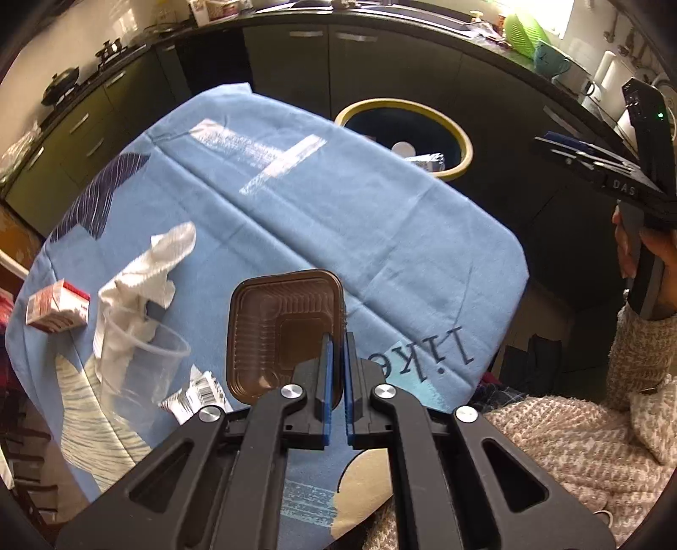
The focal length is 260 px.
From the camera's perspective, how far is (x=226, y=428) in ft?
0.20

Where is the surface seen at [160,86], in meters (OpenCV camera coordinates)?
(-1.129, -1.228, 1.034)

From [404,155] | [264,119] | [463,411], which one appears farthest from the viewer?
[404,155]

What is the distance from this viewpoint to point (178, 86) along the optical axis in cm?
107.5

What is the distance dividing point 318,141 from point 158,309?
0.26m

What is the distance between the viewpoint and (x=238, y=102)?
1.069 ft

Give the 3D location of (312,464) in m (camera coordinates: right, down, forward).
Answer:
(-0.017, 0.138, 0.155)

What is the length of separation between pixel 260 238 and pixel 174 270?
0.09 m

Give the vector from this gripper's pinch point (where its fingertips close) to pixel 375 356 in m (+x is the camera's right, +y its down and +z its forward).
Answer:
(0.030, 0.025, 0.058)

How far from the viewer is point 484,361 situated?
0.18m

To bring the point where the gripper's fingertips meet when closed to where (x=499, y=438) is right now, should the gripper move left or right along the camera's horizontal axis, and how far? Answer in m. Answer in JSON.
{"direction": "right", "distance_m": 0.043}

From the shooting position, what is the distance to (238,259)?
0.728 feet

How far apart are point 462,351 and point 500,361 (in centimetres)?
88.5

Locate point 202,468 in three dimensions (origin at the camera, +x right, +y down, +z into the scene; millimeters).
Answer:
(-30, 43, 41)

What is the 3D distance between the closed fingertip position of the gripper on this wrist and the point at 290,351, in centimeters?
2.8

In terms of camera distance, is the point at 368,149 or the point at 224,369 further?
the point at 368,149

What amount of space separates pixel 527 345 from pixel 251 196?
115.1cm

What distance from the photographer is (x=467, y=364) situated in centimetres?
18.2

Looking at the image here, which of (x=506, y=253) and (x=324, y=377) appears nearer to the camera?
(x=324, y=377)

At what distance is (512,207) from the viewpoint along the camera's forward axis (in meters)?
0.70

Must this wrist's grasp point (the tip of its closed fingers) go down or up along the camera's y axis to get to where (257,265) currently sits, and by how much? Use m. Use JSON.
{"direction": "up", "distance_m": 0.045}

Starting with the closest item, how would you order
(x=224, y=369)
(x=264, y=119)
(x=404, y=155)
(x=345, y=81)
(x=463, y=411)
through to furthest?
(x=463, y=411) → (x=224, y=369) → (x=264, y=119) → (x=404, y=155) → (x=345, y=81)

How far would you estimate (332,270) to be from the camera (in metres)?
0.22

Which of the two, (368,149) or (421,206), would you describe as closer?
(421,206)

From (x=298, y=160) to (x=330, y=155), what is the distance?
0.04 m

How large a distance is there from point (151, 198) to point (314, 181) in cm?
21.1

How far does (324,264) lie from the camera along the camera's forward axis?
0.719 feet
